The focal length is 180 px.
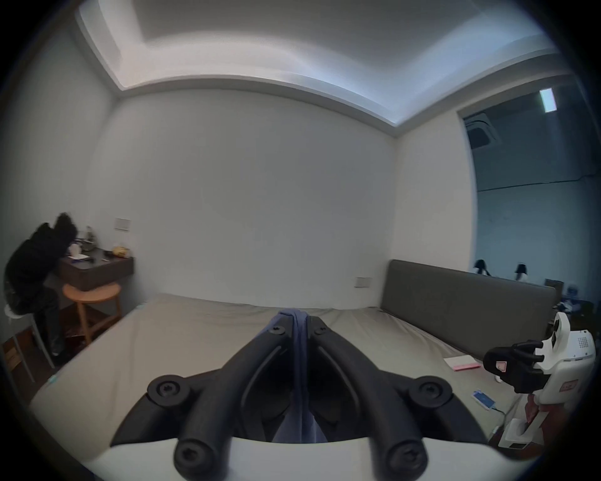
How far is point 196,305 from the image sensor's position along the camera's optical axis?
1.07m

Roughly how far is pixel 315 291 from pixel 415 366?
3.133 ft

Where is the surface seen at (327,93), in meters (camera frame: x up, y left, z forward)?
(1.370, -0.247, 1.267)

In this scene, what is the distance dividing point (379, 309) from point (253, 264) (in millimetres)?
1247

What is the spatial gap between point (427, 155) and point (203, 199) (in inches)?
76.51

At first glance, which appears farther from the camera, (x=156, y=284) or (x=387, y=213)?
(x=387, y=213)

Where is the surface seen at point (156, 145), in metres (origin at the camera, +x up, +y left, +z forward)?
(0.804, 1.218, 1.026)

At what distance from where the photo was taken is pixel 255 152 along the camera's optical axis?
1263 mm

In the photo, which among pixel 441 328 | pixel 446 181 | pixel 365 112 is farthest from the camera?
pixel 365 112

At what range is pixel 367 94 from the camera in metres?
1.42

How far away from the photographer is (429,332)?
3.173ft

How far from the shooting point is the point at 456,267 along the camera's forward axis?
0.93 metres

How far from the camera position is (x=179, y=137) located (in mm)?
1084

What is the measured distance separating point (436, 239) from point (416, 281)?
1.218 feet

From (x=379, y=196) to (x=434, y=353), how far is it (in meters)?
1.40

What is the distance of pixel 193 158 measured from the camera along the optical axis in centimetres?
113.4

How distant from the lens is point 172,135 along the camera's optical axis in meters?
1.06

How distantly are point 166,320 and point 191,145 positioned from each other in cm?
128.0

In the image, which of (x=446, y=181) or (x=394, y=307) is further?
(x=394, y=307)

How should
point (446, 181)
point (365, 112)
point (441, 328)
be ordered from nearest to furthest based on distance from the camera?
point (441, 328) → point (446, 181) → point (365, 112)

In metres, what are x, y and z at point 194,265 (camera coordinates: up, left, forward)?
(-0.180, 0.795, 1.180)

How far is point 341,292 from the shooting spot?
1504 mm

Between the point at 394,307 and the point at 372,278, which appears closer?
the point at 394,307
